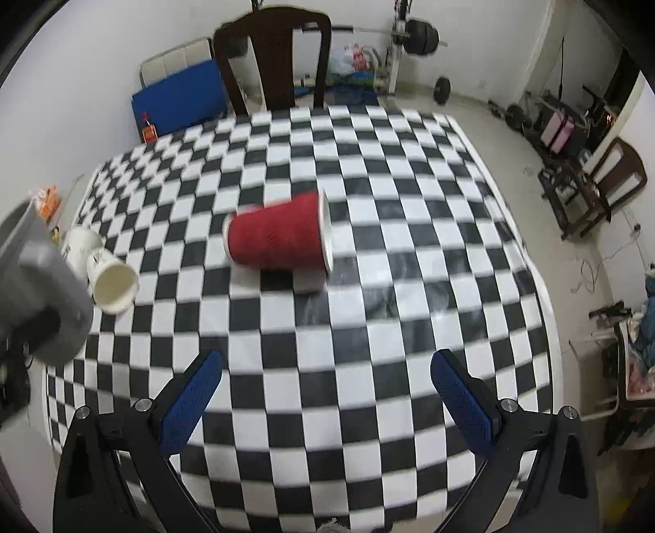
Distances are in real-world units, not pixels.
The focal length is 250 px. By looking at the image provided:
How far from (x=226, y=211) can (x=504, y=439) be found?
37.0 cm

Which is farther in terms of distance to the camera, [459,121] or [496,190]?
[459,121]

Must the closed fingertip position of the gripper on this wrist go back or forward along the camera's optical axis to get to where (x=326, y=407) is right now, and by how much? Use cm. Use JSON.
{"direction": "forward", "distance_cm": 10.6}

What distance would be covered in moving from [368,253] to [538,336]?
278 millimetres

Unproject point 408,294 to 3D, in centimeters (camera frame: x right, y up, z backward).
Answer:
(9.4, -2.0, -28.4)

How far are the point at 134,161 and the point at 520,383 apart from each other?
2.656 feet

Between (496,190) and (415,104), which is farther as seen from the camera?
(415,104)

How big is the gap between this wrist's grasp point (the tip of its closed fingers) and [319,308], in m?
0.148

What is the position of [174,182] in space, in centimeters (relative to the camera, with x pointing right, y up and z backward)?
(-26.7, 16.6, -36.0)

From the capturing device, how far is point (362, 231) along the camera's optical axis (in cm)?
31.6

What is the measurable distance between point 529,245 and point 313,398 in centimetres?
158.7

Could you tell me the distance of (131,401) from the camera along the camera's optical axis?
220 millimetres

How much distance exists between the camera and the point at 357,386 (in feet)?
0.800

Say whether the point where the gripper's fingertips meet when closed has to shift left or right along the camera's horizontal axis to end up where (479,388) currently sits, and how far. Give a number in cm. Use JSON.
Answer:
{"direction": "right", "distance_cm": 5.5}

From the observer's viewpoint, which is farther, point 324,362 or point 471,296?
point 471,296

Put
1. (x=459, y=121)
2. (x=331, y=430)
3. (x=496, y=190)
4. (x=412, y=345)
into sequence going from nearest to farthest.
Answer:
(x=331, y=430), (x=412, y=345), (x=496, y=190), (x=459, y=121)

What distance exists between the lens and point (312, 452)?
0.704 ft

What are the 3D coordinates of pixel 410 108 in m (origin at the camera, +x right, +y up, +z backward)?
(0.693, 1.402, -1.673)

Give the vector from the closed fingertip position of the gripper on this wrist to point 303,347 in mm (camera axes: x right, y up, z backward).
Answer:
(-27, -37, -131)

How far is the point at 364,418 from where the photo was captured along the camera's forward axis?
0.230 meters

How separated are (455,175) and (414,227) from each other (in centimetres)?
15.5

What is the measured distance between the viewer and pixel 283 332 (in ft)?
0.872

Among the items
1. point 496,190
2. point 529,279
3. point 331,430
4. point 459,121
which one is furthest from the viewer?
point 459,121

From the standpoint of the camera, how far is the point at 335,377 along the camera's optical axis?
0.247m

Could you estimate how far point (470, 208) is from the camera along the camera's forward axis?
0.338m

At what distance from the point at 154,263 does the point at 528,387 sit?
0.545 m

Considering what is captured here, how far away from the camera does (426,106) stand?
1.713 metres
